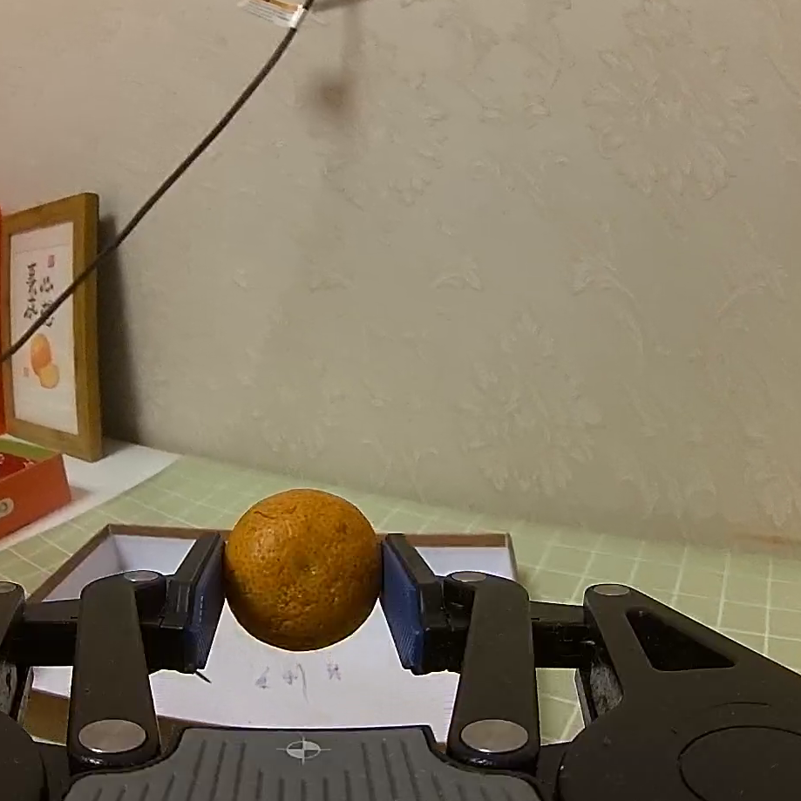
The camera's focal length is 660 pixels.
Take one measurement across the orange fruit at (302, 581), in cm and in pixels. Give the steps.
True size: about 3.2 cm
Opposite edges: (302, 489), (302, 649)
Apparent size = 649 - 489 = 160 px
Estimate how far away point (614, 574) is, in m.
0.45
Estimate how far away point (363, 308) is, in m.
0.63
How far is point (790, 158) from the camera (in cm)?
36.6
